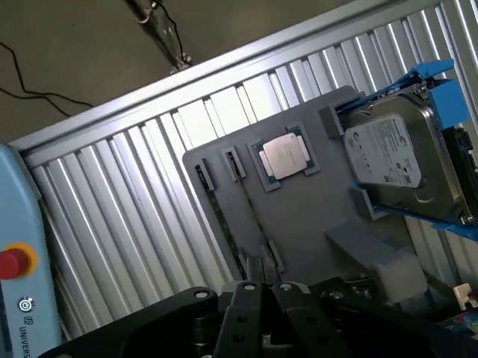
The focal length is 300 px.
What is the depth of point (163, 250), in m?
0.34
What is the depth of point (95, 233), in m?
0.34
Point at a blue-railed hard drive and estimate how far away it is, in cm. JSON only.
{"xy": [396, 156], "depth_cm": 23.2}
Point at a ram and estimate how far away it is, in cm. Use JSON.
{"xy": [222, 218], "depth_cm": 32.8}
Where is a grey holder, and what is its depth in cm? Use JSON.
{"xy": [314, 224], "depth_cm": 33.3}
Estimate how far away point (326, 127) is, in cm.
31.6
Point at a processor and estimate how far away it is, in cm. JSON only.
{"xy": [287, 156], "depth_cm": 31.4}
